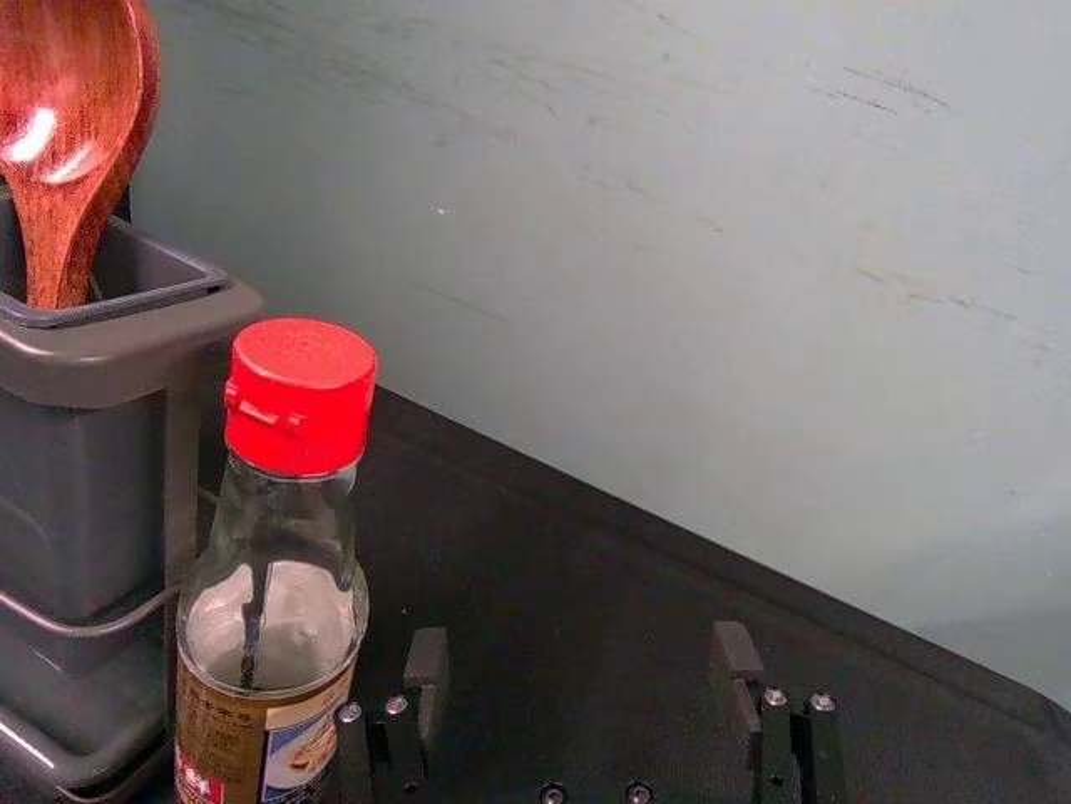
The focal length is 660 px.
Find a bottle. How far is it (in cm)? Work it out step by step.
Pixel: (273, 603)
Opposite edges: (198, 559), (357, 564)
Span in the image = sqrt((357 - 198)^2 + (564 - 559)^2) = 159 px
Physical span: about 4.1 cm
Depth = focal length * physical span / span in the image = 660 * 4.1 / 159 = 17.0 cm
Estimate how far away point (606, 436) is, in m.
0.751
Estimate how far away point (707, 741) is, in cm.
29.4
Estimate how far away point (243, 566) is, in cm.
15.5
